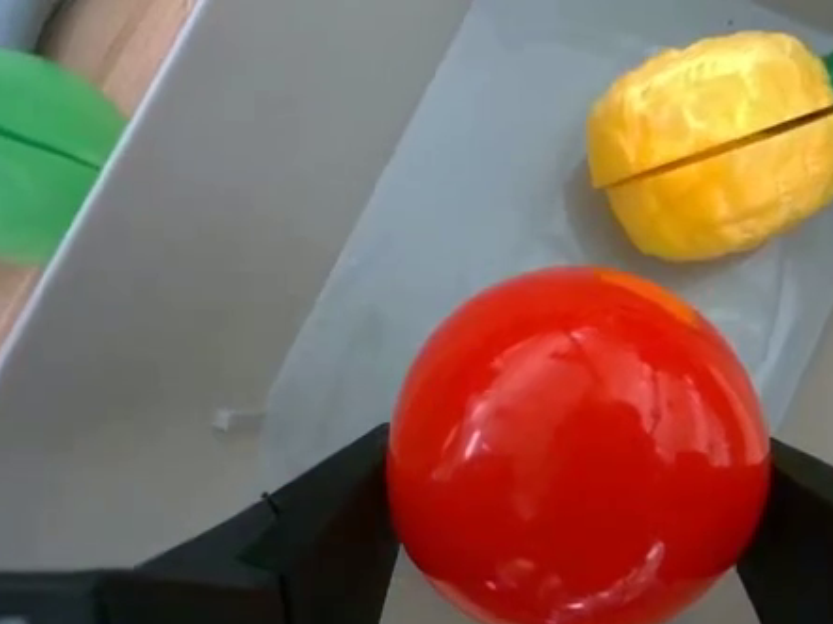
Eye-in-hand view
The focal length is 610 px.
(1) Which border of the image, left or right, is nearer to the yellow fruit seen at (724, 87)?
Solution: Right.
(2) Sweeping across the picture rightward, which of the yellow fruit seen at (724, 87) or the red round fruit seen at (577, 460) gets touched last?
Solution: The yellow fruit.
(3) Would a gripper entering from the left border of the photo reach the red round fruit seen at (577, 460) sooner than one entering from the right border?
Solution: No.
(4) If the camera fired its flash, would the red round fruit seen at (577, 460) catch less of that light than the yellow fruit seen at (724, 87)?
Solution: No.
